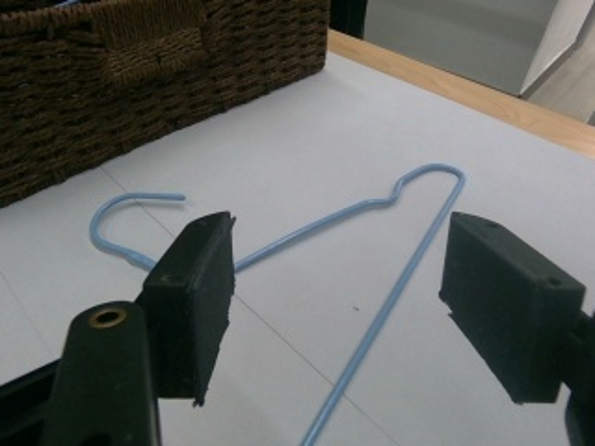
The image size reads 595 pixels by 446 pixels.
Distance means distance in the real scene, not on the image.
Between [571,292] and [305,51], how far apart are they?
384 mm

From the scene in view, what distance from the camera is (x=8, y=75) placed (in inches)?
9.53

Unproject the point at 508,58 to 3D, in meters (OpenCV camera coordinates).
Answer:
(0.815, -0.635, 1.539)

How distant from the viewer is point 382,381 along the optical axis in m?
0.20

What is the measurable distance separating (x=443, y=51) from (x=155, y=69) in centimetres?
165.7

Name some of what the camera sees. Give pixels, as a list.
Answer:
- flat hanger (374,307)

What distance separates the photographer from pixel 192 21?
303 millimetres

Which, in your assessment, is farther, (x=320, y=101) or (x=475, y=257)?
(x=320, y=101)

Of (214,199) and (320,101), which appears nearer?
(214,199)

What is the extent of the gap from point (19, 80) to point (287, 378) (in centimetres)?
23.8

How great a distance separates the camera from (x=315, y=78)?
0.42 meters

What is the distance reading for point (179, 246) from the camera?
0.278 feet

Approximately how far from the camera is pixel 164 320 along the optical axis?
7.1 centimetres

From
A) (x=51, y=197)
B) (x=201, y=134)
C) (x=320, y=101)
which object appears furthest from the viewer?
(x=320, y=101)

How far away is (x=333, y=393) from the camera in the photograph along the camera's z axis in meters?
0.20

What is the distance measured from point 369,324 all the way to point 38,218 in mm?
231

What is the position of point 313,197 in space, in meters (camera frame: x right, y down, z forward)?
(0.012, -0.018, 0.297)

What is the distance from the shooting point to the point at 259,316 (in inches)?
8.96
